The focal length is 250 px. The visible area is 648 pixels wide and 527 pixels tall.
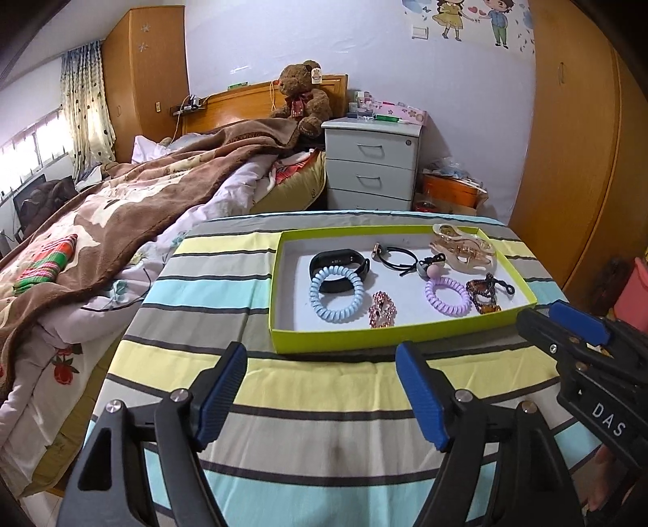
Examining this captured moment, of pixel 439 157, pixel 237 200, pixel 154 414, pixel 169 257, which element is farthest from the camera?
pixel 439 157

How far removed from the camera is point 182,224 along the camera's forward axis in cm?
51.2

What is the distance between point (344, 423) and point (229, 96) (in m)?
1.962

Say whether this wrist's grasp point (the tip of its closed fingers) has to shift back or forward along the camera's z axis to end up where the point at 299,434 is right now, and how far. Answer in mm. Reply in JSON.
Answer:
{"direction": "forward", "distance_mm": 25}

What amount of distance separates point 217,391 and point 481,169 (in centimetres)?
152.2

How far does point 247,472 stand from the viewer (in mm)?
131

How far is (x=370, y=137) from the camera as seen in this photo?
862 mm

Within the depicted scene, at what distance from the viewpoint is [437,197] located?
1.090m

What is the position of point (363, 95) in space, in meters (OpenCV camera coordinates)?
(0.239, -1.007, 1.084)

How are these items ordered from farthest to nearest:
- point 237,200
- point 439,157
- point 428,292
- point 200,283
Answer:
point 439,157, point 237,200, point 200,283, point 428,292

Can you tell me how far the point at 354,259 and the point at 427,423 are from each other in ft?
0.736

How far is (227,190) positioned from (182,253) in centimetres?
36.6

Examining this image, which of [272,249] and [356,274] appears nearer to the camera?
[356,274]

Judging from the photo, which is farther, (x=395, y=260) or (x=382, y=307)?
(x=395, y=260)

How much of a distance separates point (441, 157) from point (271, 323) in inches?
54.62

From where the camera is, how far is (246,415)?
16.5cm

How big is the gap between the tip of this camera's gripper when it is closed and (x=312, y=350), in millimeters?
77

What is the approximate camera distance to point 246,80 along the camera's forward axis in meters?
1.303

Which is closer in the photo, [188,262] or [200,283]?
[200,283]

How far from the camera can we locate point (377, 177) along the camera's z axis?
3.164ft

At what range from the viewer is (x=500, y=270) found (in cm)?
25.9

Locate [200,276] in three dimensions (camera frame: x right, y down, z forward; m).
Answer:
(-0.153, -0.003, 0.291)

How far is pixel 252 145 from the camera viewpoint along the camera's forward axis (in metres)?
0.828

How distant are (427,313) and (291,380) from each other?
0.147 metres

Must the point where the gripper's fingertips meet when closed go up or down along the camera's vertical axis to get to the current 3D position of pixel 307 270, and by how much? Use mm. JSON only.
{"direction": "up", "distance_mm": 44}

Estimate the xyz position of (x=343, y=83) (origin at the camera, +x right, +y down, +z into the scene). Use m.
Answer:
(0.126, -1.062, 1.044)

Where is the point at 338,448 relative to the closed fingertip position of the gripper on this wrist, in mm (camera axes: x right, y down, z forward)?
(13, 85, 16)
